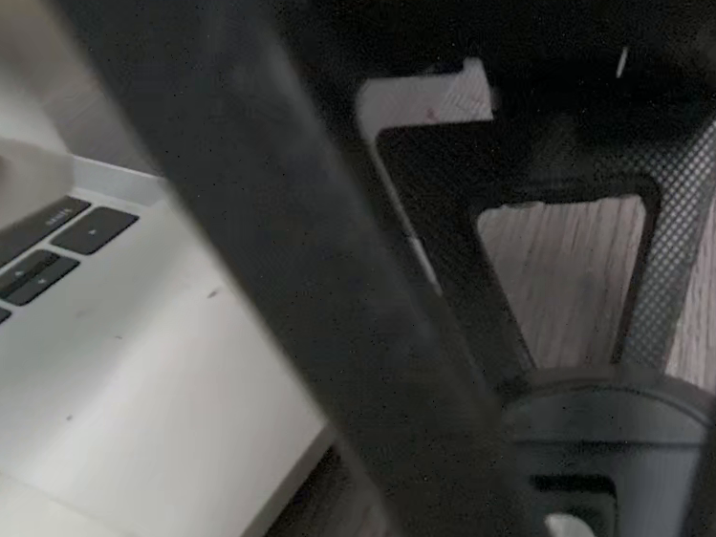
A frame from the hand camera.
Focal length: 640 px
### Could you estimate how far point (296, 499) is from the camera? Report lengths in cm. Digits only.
13.5

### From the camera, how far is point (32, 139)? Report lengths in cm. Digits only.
9.8

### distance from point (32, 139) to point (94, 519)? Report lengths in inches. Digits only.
2.9

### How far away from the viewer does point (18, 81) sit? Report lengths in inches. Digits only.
4.0

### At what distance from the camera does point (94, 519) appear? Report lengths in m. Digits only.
0.141

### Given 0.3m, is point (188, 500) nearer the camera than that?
Yep.

